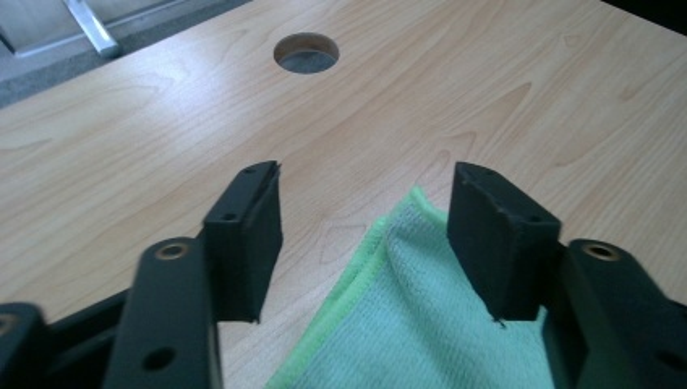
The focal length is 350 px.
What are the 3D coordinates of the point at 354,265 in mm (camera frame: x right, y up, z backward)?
(5, -35, -175)

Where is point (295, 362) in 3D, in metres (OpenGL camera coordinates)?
(-0.020, -0.071, -0.149)

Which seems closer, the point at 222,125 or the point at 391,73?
the point at 222,125

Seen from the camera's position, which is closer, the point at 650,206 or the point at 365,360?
the point at 365,360

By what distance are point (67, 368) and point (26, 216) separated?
171 millimetres

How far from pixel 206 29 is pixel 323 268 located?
0.218 meters

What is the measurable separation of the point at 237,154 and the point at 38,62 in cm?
143.4

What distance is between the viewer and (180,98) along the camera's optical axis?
9.19 inches

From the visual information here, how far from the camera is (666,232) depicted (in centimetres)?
19.1

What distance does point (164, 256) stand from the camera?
0.074 m

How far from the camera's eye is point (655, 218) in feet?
0.642

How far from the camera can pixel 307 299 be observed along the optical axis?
0.541 ft

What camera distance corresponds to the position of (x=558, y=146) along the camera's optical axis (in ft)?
0.724

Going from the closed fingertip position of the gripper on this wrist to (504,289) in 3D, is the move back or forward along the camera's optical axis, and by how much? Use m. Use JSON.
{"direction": "back", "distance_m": 0.031}

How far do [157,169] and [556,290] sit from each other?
202 mm

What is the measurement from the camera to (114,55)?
1.201 metres

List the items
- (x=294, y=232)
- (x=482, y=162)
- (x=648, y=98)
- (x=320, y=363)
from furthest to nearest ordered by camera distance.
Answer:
(x=648, y=98)
(x=482, y=162)
(x=294, y=232)
(x=320, y=363)

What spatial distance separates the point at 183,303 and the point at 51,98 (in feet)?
0.824

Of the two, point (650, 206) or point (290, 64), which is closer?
point (650, 206)

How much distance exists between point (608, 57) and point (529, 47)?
0.200 ft

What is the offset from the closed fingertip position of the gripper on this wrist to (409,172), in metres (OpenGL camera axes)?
(0.028, 0.015, -0.094)

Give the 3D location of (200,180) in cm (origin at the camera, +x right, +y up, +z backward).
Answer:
(-8.1, 0.8, -19.9)

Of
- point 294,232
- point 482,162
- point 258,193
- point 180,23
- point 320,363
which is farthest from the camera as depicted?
point 180,23

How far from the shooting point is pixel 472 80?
0.252m

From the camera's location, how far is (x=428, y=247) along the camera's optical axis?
0.174 m

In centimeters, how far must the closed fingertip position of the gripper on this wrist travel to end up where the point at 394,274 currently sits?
7.1

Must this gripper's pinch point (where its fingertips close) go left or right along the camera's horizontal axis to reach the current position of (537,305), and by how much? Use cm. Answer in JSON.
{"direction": "right", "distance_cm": 3.5}
